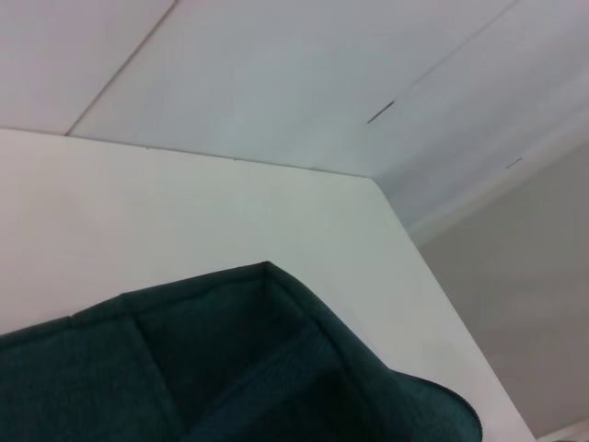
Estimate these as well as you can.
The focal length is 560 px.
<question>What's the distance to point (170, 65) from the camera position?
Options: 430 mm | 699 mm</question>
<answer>430 mm</answer>
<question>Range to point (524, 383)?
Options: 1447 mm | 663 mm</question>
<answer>1447 mm</answer>
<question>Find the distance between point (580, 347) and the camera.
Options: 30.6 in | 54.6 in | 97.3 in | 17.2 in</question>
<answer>54.6 in</answer>
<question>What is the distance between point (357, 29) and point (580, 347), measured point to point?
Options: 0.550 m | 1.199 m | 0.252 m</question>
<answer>1.199 m</answer>
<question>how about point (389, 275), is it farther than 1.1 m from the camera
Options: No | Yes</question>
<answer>No</answer>
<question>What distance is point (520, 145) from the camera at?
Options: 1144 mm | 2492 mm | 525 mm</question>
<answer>1144 mm</answer>
